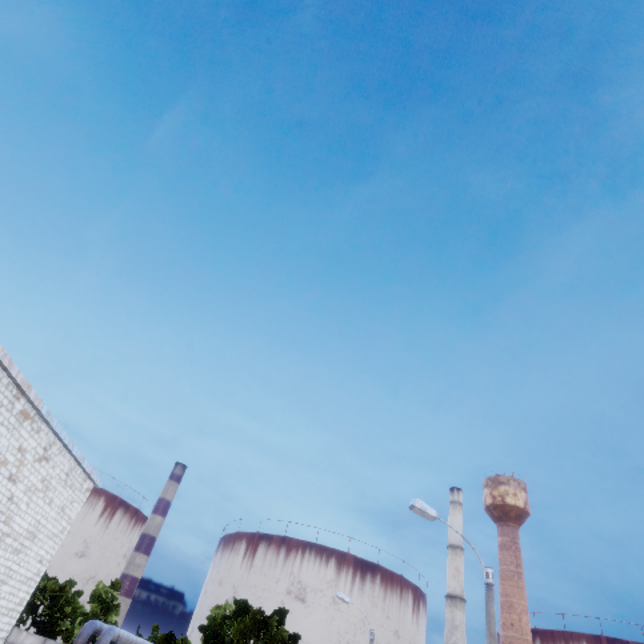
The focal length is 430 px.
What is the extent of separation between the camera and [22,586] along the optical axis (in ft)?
69.0

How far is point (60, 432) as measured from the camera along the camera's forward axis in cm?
2031

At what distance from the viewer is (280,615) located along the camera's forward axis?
4021 cm

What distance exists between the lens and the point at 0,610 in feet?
65.3

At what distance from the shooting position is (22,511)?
19466 mm

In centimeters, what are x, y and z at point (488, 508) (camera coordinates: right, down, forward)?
(2941, 3259, 7945)

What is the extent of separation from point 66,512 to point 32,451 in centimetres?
617

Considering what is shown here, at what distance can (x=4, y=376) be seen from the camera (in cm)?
1614

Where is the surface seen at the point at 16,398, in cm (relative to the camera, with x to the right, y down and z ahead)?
(-1242, 299, 1711)

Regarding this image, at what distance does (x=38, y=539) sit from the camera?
839 inches

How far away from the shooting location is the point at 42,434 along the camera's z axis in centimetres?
1935

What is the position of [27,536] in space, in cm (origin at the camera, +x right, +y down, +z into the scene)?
(-1395, 1001, 2038)

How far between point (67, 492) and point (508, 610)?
71206mm

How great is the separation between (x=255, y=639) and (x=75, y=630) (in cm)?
1563

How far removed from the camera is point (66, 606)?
38.8m
